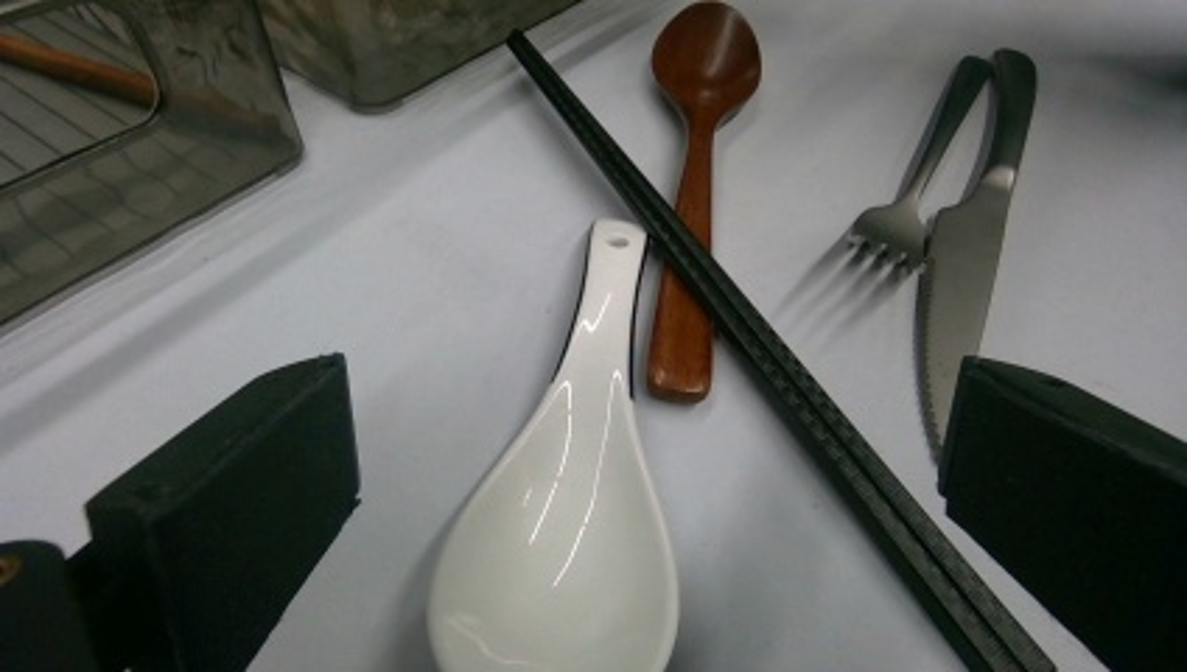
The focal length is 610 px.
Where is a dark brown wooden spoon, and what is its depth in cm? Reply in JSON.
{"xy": [706, 63], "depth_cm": 22.3}
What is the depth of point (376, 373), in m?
0.149
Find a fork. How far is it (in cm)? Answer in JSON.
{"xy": [888, 231], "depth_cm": 19.2}
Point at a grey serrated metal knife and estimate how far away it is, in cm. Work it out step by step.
Pixel: (958, 275)
Edge pixels: (929, 241), (997, 256)
Apparent span = sqrt((997 - 929)^2 + (256 - 241)^2) = 70 px
Real span ≈ 2.1 cm
Distance = focal length * real span / apparent span = 610 * 2.1 / 70 = 18.3 cm
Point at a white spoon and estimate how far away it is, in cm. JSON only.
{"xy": [555, 581], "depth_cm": 10.7}
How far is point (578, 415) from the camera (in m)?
0.133
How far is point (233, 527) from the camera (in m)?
0.064
